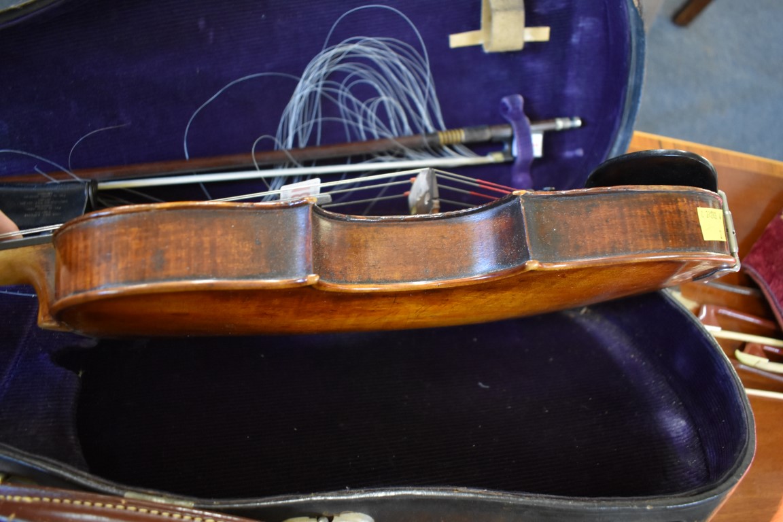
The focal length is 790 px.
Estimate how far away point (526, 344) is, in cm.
49.3
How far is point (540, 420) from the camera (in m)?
0.464
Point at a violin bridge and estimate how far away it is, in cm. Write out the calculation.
Pixel: (424, 193)
Edge pixels: (422, 213), (427, 168)
Apparent size = √((427 - 422)² + (213 - 168)²) = 45 px
Physical size ≈ 2.5 cm
Distance = focal length · physical size / apparent size = 790 · 2.5 / 45 = 43.9 cm
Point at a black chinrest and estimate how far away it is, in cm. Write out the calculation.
Pixel: (655, 170)
Edge pixels: (588, 176), (714, 170)
Apparent size = √((714 - 588)² + (176 - 170)²) = 126 px
Physical size ≈ 6.8 cm
Distance = focal length · physical size / apparent size = 790 · 6.8 / 126 = 42.6 cm
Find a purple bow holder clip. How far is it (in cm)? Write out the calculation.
Pixel: (519, 140)
Edge pixels: (513, 94), (525, 187)
Apparent size = √((525 - 513)² + (187 - 94)²) = 94 px
Physical size ≈ 6.1 cm
Distance = focal length · physical size / apparent size = 790 · 6.1 / 94 = 51.3 cm
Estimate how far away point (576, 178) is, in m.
0.525
